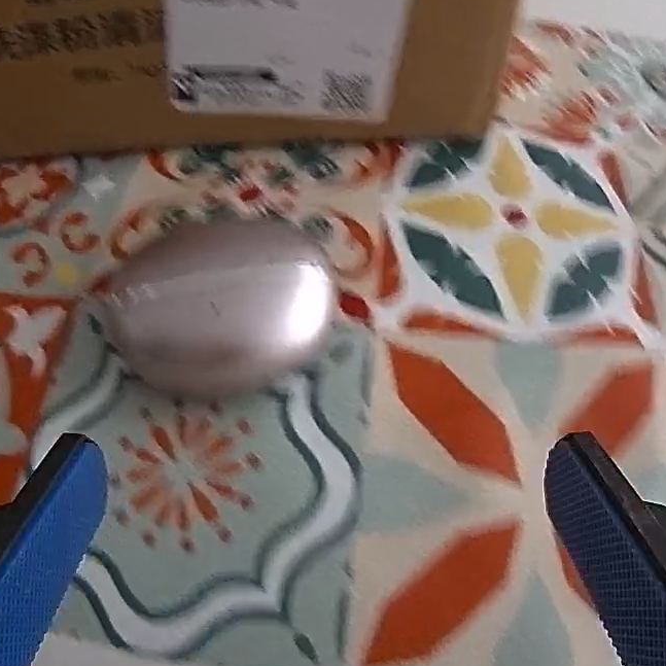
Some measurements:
The egg is the destination. Which way should the cloth at pixel x=523, y=282 be pushed: left or right? Left.
Is the width of the egg smaller than 3 cm? Answer yes or no. No.
